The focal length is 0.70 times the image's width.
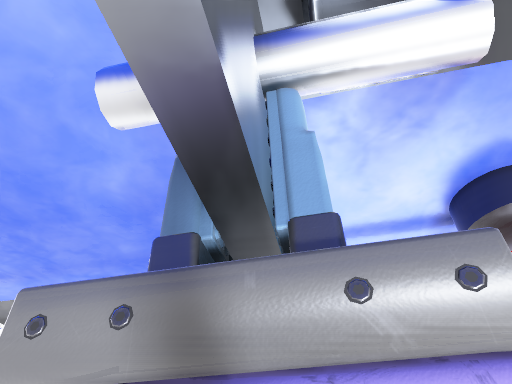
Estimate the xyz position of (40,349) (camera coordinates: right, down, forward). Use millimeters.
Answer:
(-40, 29, 67)

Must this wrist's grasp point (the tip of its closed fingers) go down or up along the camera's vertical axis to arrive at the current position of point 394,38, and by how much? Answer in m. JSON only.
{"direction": "up", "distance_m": 0.025}

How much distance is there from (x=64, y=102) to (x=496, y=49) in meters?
0.259

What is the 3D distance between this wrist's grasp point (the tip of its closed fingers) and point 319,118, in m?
0.145

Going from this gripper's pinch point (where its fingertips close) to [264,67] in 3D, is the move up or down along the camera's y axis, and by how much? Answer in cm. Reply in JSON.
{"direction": "up", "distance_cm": 1.9}

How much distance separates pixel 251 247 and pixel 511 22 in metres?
0.173

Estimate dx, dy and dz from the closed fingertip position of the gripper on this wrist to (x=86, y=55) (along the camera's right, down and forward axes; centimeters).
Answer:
(-10.3, -6.4, 9.2)

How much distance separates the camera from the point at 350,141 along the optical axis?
281 millimetres

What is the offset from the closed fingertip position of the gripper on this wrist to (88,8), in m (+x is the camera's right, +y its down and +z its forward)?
(-0.092, -0.082, 0.071)

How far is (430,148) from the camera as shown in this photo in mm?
289

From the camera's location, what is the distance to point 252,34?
4.39 inches

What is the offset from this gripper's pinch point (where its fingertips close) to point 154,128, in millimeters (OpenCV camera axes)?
(-74, -27, 137)

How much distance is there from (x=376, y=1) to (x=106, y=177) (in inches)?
9.90

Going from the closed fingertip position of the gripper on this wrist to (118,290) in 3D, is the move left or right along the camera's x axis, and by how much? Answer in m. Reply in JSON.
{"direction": "left", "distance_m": 0.027}

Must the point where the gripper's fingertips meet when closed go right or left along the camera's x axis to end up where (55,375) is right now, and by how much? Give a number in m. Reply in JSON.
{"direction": "left", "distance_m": 0.034}

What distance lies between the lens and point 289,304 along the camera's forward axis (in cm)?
6.2

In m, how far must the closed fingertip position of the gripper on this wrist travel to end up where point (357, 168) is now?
0.194

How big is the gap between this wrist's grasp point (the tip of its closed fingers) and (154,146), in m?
0.170

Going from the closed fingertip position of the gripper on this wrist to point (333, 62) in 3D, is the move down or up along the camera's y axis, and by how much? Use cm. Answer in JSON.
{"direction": "up", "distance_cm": 1.9}

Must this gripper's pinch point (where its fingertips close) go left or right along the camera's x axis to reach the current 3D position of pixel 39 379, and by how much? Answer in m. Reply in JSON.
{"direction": "left", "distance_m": 0.037}
